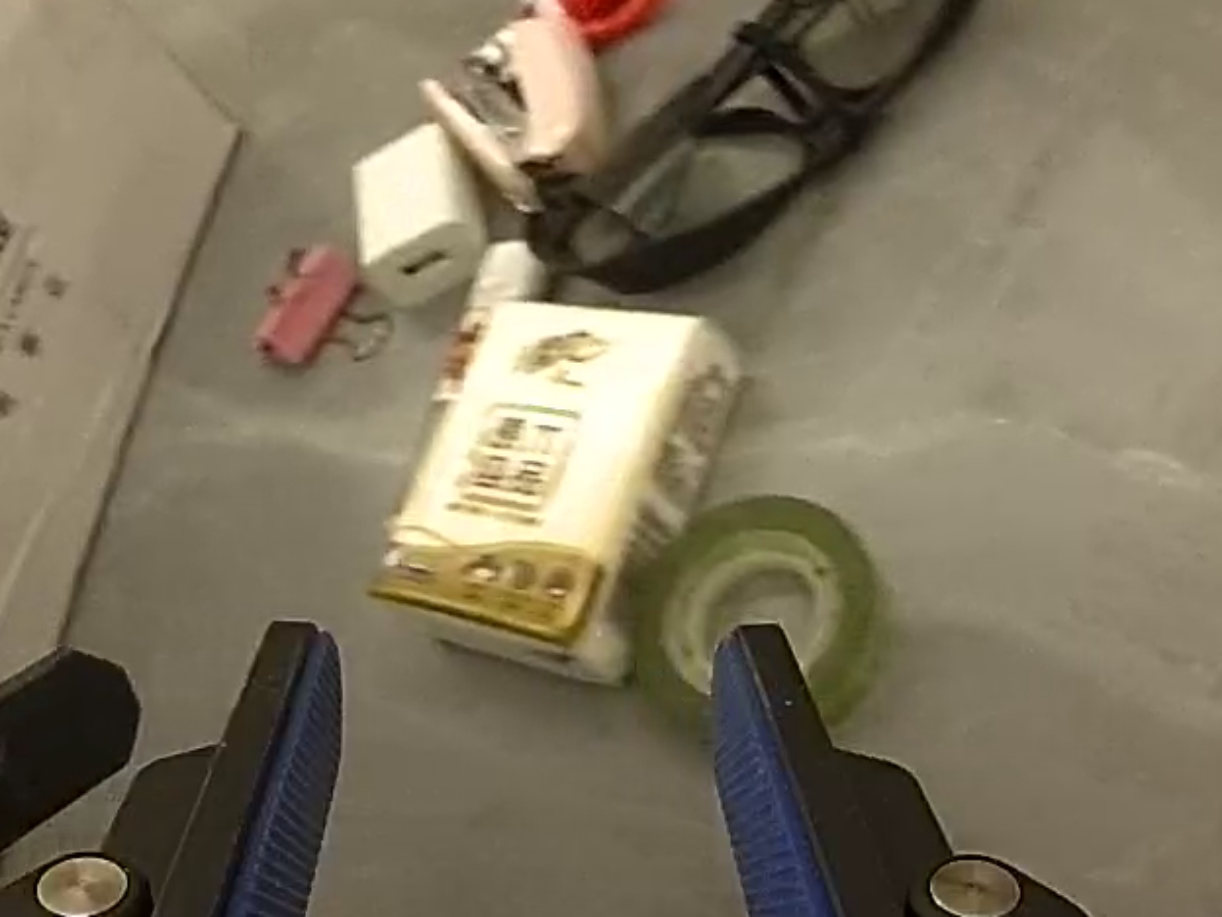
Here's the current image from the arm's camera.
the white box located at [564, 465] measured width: 5.7 cm
